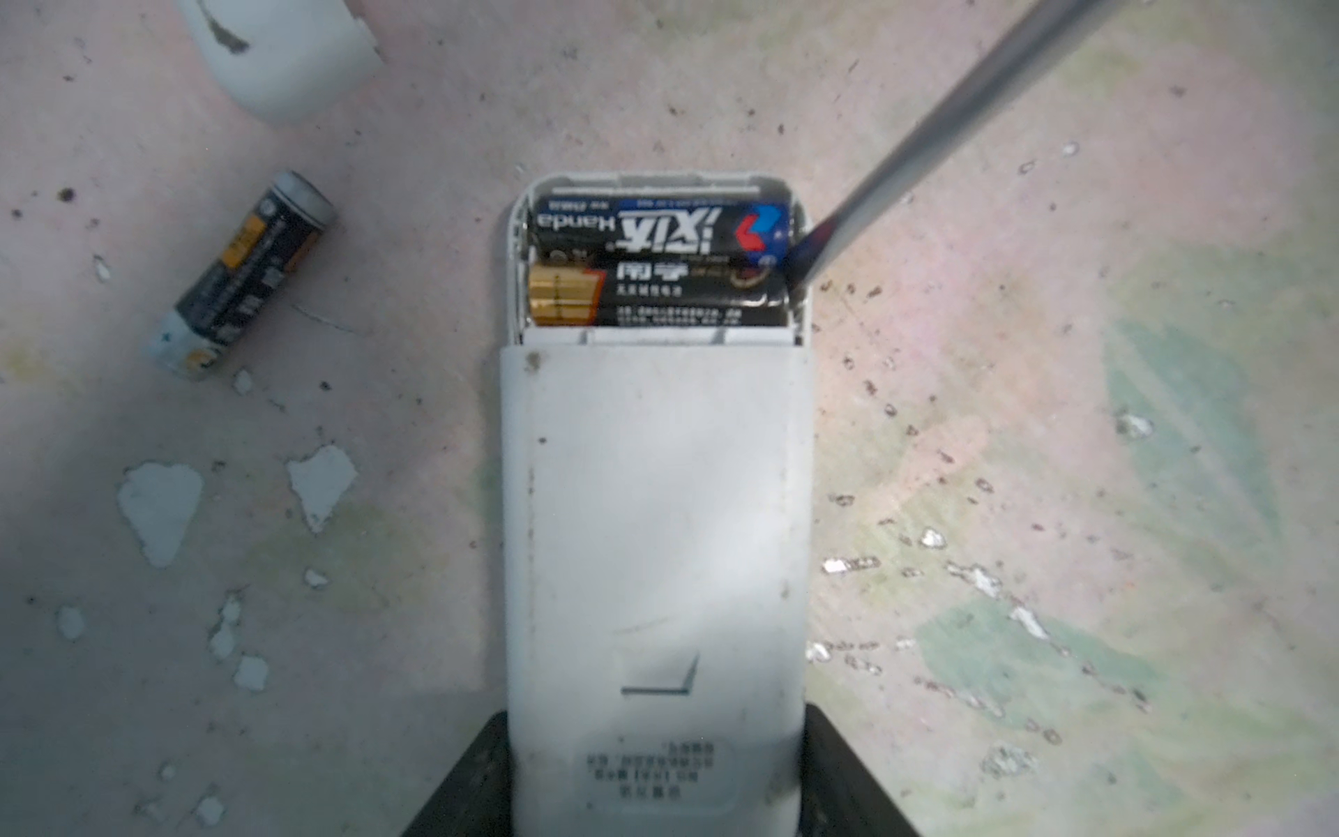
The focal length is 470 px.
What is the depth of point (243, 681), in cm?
10.0
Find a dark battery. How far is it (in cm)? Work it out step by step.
Position in the image: (630, 291)
Opposite edges: (528, 292), (786, 294)
Span in the image = sqrt((786 - 528)**2 + (294 - 292)**2) = 258 px
Real span ~ 4.5 cm
Depth = focal length * real span / span in the image = 470 * 4.5 / 258 = 8.2 cm
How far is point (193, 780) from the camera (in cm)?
10.2
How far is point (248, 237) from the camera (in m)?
0.085
